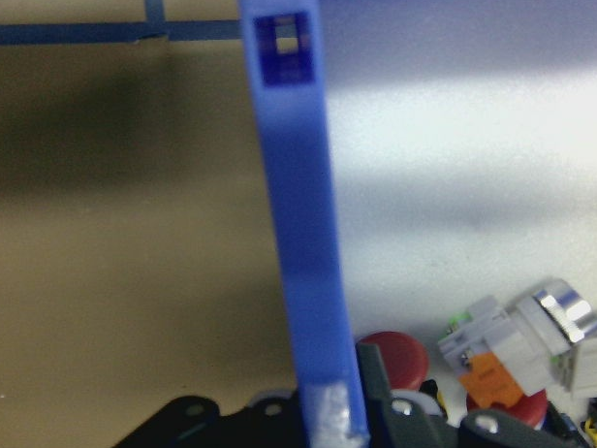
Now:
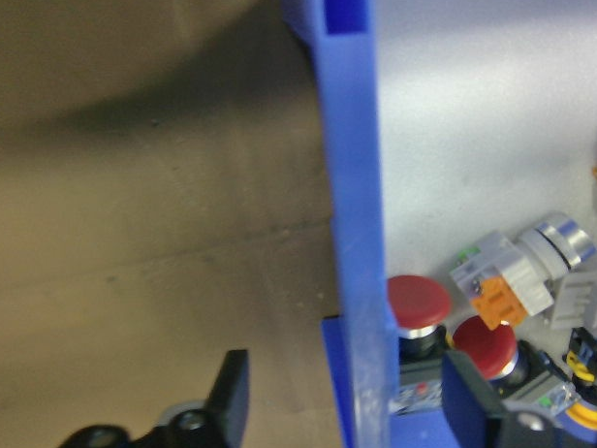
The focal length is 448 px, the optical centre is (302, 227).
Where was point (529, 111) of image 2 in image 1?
out of view
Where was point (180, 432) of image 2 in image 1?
on the gripper
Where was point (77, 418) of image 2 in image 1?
out of view
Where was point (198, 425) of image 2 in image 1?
on the gripper
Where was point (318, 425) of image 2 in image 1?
out of view
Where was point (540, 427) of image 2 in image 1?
on the gripper
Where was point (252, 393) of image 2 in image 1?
out of view
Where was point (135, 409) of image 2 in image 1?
out of view
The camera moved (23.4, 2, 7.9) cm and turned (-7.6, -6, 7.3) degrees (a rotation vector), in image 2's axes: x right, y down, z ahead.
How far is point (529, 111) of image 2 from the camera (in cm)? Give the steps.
Same point in image 1: out of view, so can't triangulate
Depth by eye ≈ 21.7 cm
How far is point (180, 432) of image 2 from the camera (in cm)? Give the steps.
Same point in image 1: it moves with the camera, so can't triangulate
Depth by eye ≈ 10.9 cm
